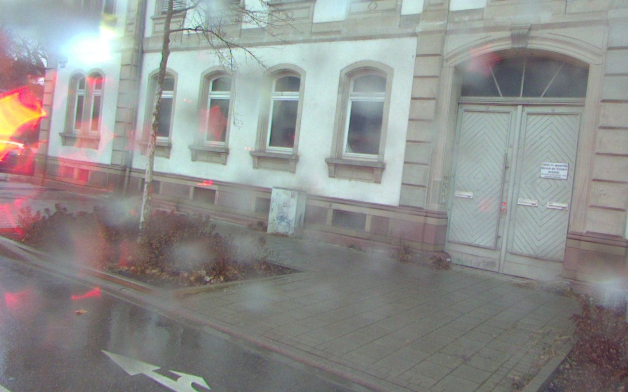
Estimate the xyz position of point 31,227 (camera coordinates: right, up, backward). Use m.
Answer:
(-4.36, -0.48, -8.47)

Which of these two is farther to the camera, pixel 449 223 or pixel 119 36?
pixel 119 36

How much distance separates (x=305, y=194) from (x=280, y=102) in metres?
2.48

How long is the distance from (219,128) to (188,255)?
6424 millimetres

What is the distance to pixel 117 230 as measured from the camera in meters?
7.44

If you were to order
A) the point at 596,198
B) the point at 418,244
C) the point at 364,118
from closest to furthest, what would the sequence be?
the point at 596,198, the point at 418,244, the point at 364,118

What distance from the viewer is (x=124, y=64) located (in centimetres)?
1615

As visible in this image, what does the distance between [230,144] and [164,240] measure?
5.80 metres

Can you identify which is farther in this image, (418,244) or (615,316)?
(418,244)

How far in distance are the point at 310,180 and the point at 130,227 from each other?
4.47 metres

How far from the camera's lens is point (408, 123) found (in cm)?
1003

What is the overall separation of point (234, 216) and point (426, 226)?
17.8 feet

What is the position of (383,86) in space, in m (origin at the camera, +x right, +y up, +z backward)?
(1.53, 2.29, -10.73)

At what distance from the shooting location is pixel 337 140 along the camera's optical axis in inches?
444

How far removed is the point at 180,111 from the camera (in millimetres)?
14825

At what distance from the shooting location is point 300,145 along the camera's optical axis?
39.0 ft

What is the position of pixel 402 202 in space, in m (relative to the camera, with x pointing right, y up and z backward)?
(1.80, -0.13, -10.00)

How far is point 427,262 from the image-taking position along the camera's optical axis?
362 inches

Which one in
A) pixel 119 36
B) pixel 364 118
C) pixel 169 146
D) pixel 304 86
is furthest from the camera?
pixel 119 36

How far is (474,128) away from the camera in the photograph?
381 inches

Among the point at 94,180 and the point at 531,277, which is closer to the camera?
the point at 531,277

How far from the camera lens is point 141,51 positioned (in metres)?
15.9

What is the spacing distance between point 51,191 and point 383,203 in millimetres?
11697
